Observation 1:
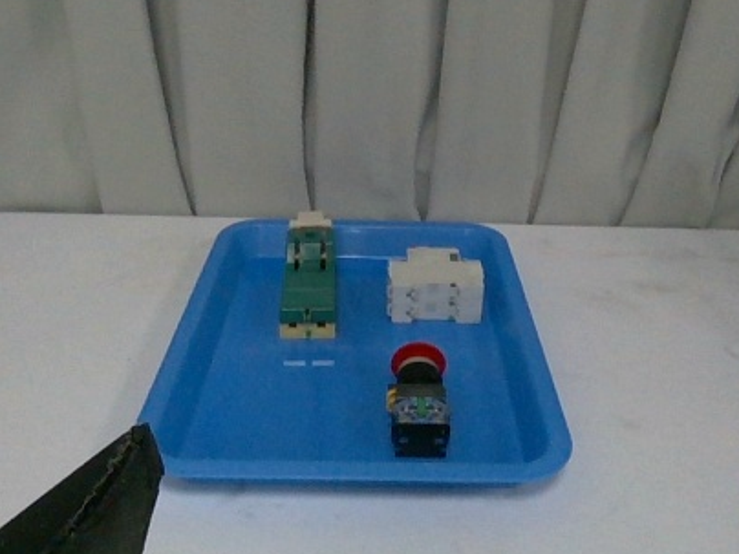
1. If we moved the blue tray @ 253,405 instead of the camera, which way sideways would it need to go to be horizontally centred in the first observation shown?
Right.
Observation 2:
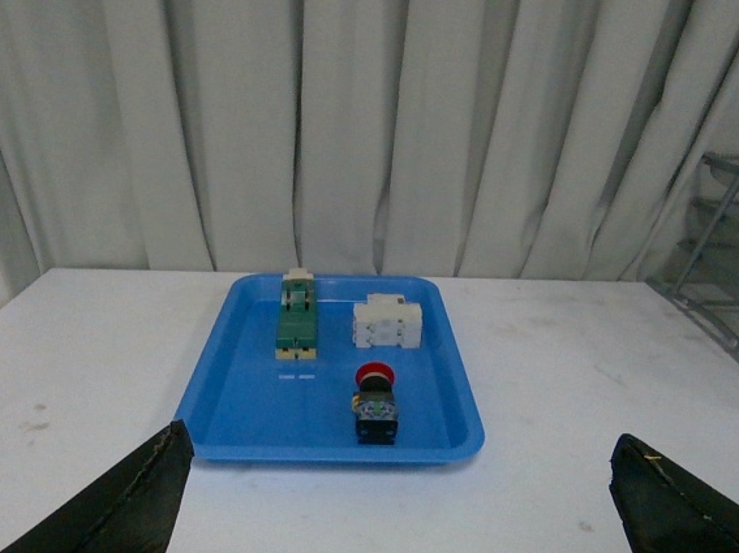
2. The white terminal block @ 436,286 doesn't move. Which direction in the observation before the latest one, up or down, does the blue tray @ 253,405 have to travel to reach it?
Up.
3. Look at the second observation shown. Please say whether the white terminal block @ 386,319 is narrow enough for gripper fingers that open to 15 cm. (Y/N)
Y.
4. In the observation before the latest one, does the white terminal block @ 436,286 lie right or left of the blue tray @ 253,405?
Right.
